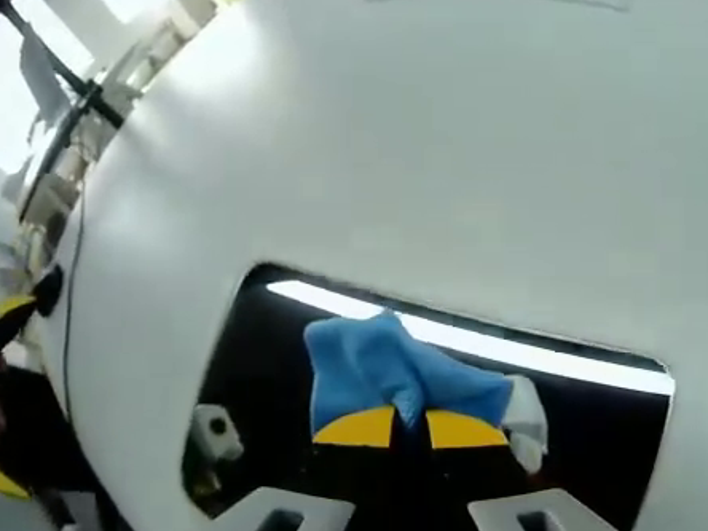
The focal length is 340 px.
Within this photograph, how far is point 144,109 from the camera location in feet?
1.517

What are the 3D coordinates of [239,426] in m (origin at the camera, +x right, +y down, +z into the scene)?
(-0.064, 0.087, 0.161)

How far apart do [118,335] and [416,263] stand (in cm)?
26.5

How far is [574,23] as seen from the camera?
0.185 meters

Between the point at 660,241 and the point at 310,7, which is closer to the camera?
the point at 660,241

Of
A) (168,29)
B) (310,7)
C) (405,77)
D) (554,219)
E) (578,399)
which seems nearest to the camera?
(578,399)

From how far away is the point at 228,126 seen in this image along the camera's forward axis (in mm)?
287

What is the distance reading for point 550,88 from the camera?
0.556 ft

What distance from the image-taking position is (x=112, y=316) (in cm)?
25.9

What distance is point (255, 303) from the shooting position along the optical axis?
7.31 inches

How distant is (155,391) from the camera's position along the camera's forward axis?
0.662ft

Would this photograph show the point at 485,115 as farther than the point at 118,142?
No

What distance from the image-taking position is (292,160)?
227 millimetres

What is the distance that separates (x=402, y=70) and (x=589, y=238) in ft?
0.600

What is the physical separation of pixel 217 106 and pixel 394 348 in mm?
334

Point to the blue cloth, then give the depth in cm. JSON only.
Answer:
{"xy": [385, 365], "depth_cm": 11.4}

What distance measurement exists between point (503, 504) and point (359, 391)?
0.224 ft

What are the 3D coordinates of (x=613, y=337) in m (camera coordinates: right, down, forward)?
(0.110, 0.032, 0.111)

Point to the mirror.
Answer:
[267, 362]
